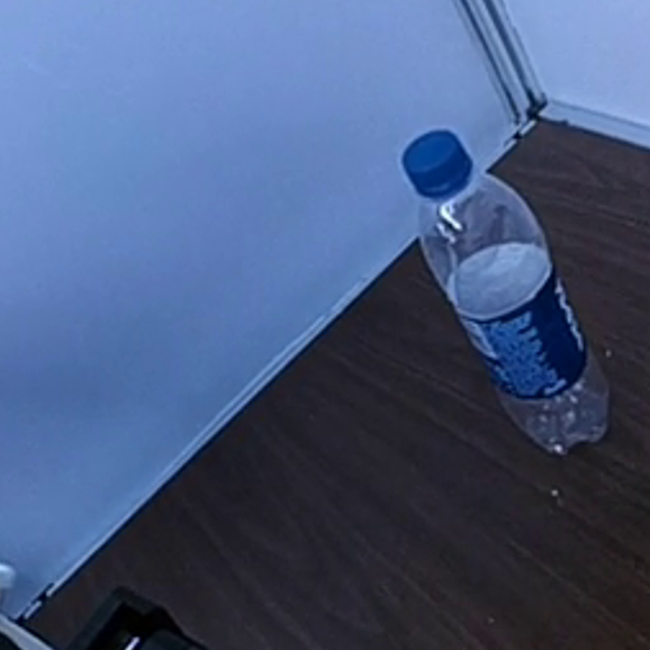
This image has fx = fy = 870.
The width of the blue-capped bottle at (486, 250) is 0.055 meters.
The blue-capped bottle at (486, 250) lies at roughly 0.421 meters from the camera.
